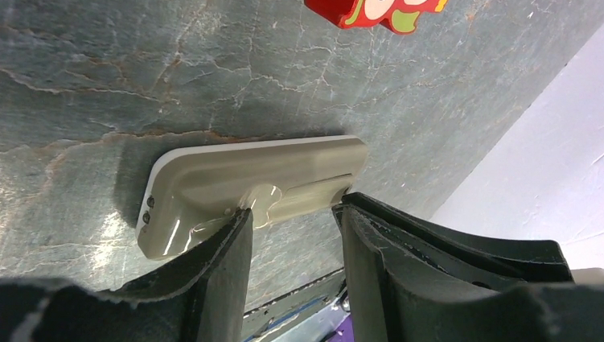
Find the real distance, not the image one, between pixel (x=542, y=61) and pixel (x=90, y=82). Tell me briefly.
The distance from pixel (x=542, y=61) to pixel (x=90, y=82) is 592 millimetres.
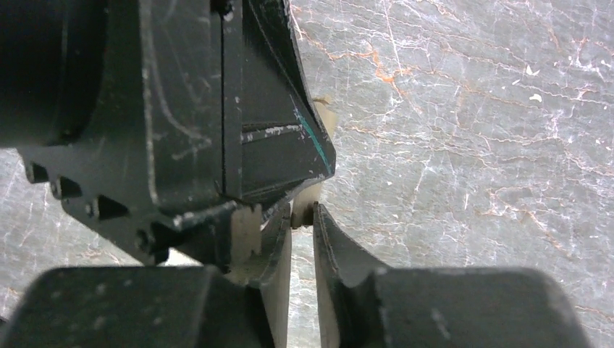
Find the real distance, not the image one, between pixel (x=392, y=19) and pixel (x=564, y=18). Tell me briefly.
The distance from pixel (x=392, y=19) to pixel (x=564, y=18) is 162 millimetres.
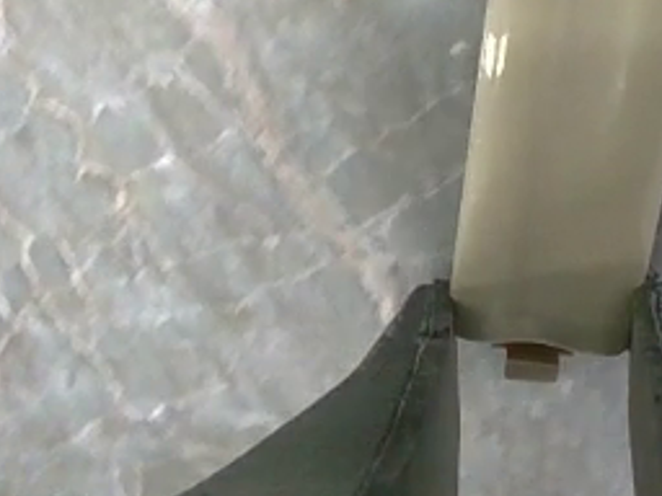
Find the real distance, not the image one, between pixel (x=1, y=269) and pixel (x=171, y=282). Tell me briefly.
The distance from pixel (x=1, y=269) to pixel (x=171, y=282) is 23 millimetres.
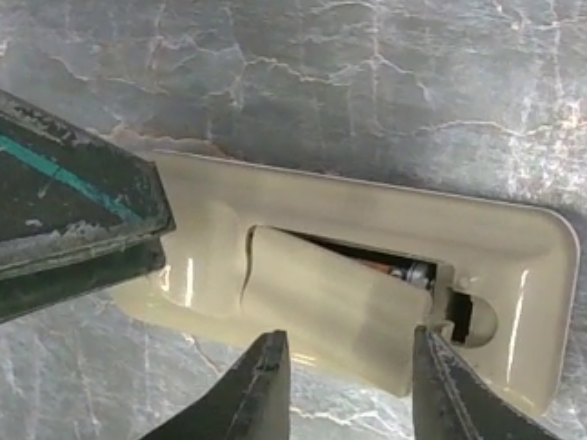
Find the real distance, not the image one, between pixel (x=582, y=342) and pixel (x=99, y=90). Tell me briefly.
The distance from pixel (x=582, y=342) to pixel (x=99, y=90) is 165 millimetres.
